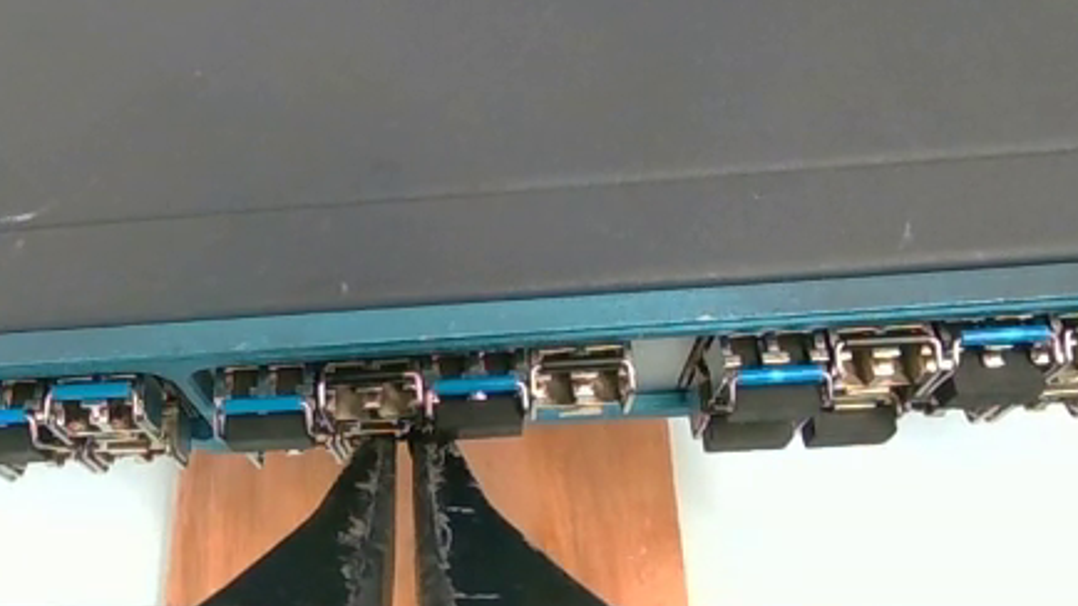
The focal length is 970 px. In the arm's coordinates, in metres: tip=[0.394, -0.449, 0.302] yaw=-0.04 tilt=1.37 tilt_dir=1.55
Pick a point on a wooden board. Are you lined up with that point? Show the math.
Wooden board: pixel (589, 490)
Going straight down, the gripper lands at: (401, 453)
Error right in the picture ≈ 0.052 m
Error up in the picture ≈ 0.081 m, after correcting for the viewing angle (in raw pixels, the point is below the landing spot)
Picture right, in the arm's axes = (cos(yaw), sin(yaw)) = (cos(-0.04), sin(-0.04)) = (0.999, -0.040)
Picture up, in the arm's axes = (-sin(yaw), cos(yaw)) = (0.040, 0.999)
Move = error right * picture right + error up * picture up = 0.052 * (0.999, -0.040) + 0.081 * (0.040, 0.999) = (0.055, 0.079) m
Goal = tip + move = (0.394, -0.449) + (0.055, 0.079) = (0.449, -0.370) m
Distance to move = sqrt(0.055^2 + 0.079^2) = 0.096 m
Lined up (within 0.02 m)? 0.096 >= 0.02, so no
